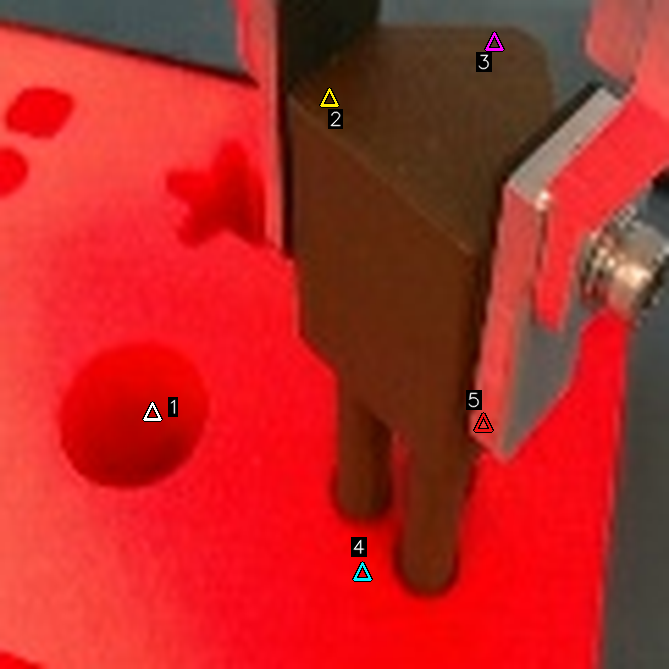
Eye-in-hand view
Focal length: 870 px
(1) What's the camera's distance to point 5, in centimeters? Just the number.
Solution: 13.2
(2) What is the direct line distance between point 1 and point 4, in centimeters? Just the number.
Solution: 7.5
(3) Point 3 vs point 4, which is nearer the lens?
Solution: point 3
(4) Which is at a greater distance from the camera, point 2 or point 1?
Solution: point 1
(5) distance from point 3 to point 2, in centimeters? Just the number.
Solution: 3.0
